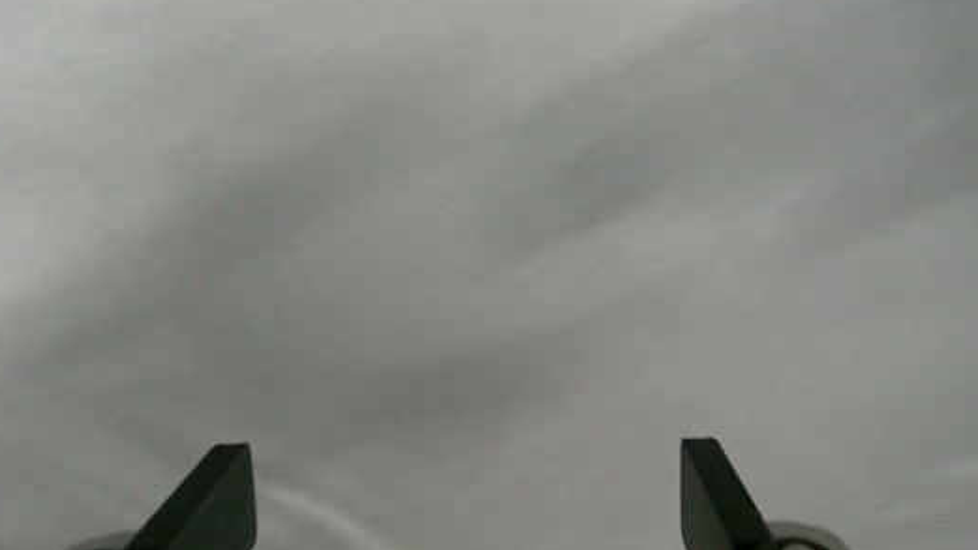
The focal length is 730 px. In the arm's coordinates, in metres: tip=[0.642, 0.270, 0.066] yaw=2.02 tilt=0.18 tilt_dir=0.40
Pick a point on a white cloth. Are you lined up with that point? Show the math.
White cloth: pixel (453, 119)
Going straight down, the gripper lands at: (484, 308)
Offset right in the image ≈ -0.007 m
Offset up in the image ≈ 0.062 m
Image right, in the arm's axes = (cos(yaw), sin(yaw)) = (cos(2.02), sin(2.02)) = (-0.434, 0.901)
Image up, in the arm's axes = (-sin(yaw), cos(yaw)) = (-0.901, -0.434)
Move = offset right · image right + offset up · image up = -0.007 · (-0.434, 0.901) + 0.062 · (-0.901, -0.434) = (-0.053, -0.033) m
Goal = tip + move = (0.642, 0.270) + (-0.053, -0.033) = (0.589, 0.237) m
Distance to move = √((-0.053)² + (-0.033)²) = 0.062 m
Lined up (within 0.02 m)? 0.062 ≥ 0.02, so no
